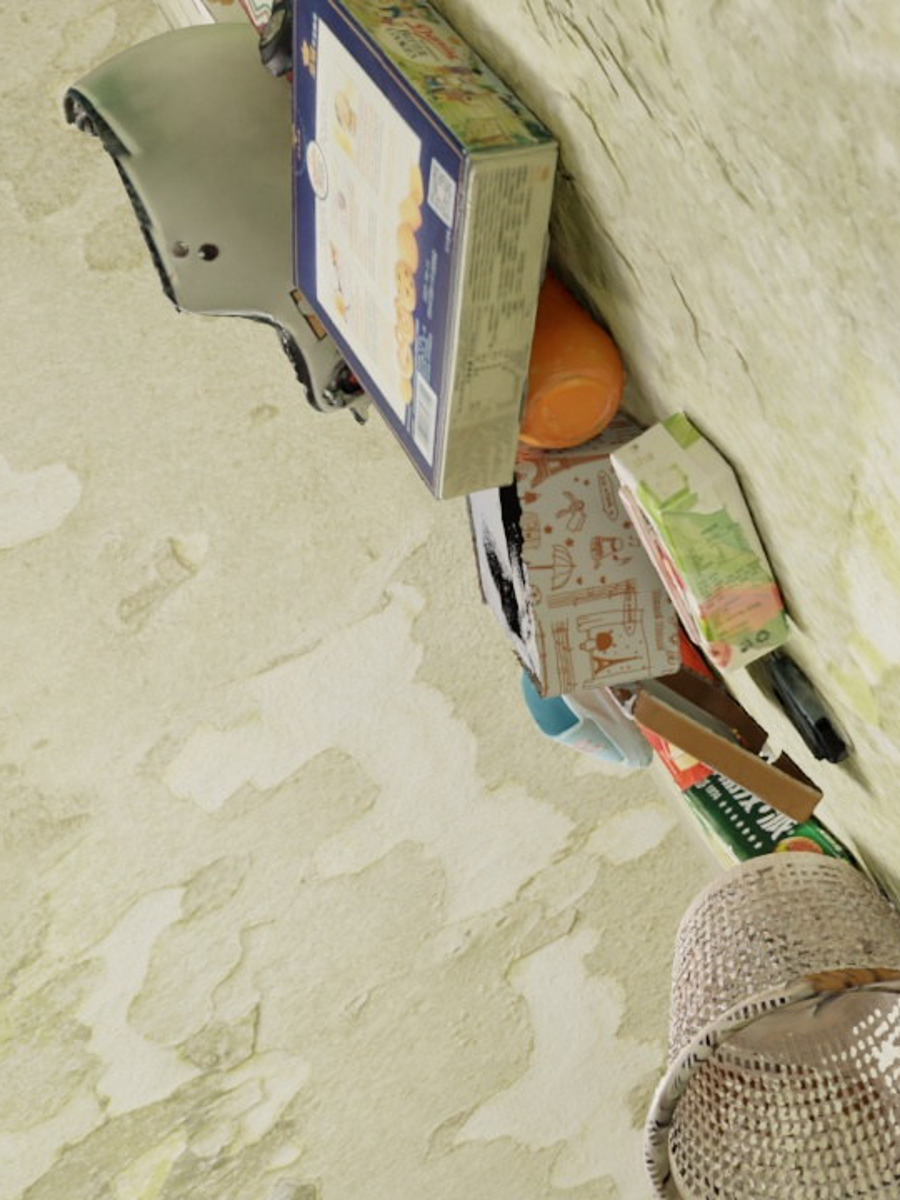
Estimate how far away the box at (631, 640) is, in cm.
85.8
